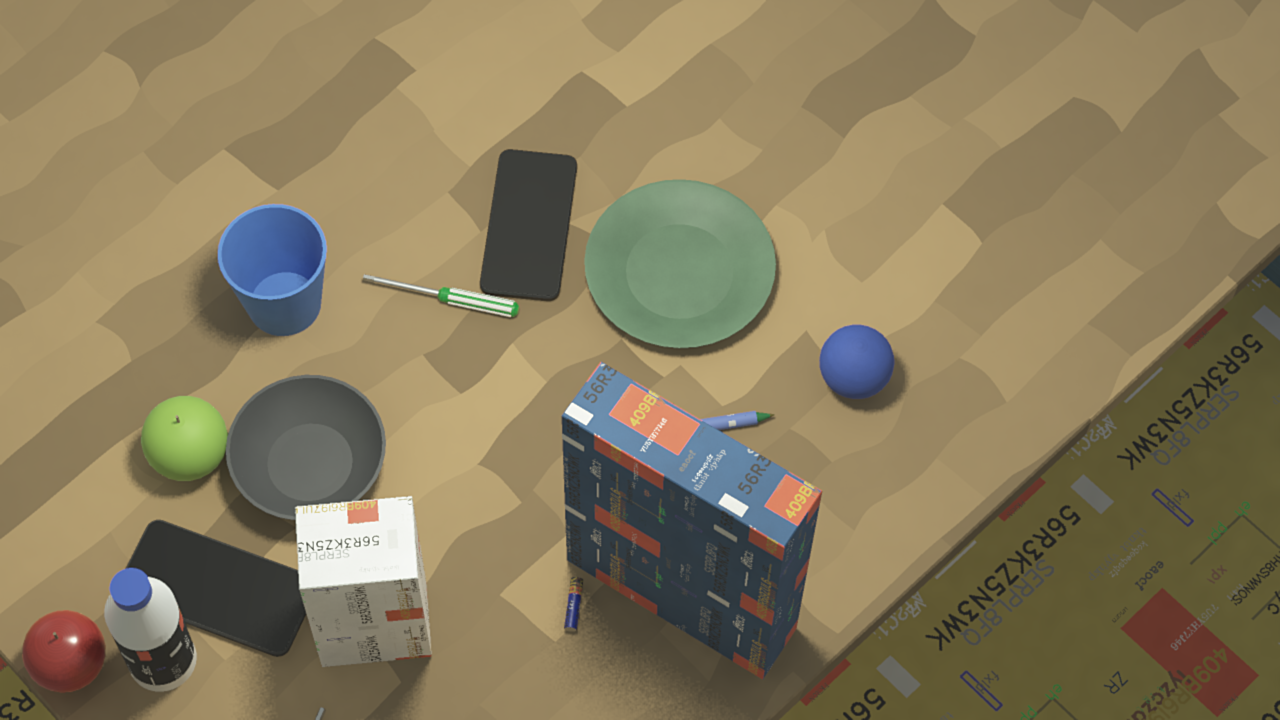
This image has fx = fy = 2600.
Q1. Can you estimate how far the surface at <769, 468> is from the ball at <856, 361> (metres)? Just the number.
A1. 0.31

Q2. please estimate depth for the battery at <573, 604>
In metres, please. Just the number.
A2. 2.11

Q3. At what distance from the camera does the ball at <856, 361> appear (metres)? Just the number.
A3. 2.15

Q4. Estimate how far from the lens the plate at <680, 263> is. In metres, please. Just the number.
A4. 2.26

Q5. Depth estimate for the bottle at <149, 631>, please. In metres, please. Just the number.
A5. 1.98

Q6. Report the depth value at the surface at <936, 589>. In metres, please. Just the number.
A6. 2.96

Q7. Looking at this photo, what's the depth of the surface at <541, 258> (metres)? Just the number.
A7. 2.25

